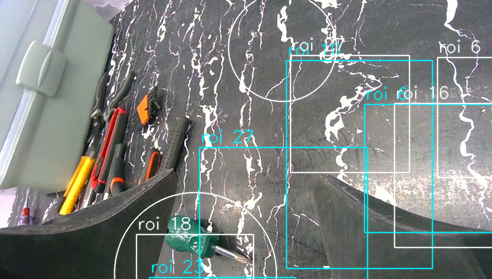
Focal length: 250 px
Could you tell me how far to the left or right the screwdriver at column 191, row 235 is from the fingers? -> 4.5 centimetres left
